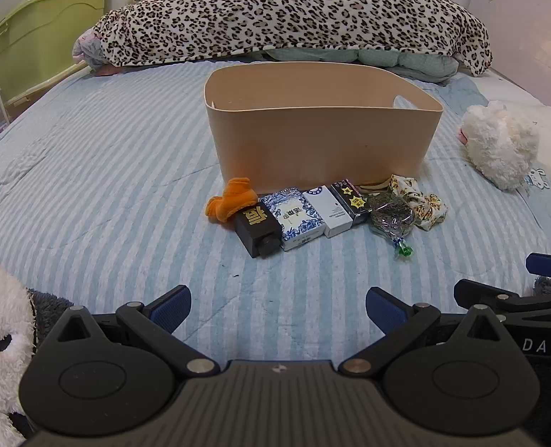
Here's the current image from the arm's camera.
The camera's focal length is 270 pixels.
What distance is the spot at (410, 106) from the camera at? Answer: 0.350 metres
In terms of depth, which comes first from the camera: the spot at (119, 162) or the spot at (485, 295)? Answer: the spot at (485, 295)
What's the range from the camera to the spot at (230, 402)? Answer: 0.048 metres
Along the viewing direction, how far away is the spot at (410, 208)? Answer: 0.280 metres
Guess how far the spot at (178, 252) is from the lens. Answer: 0.261 metres
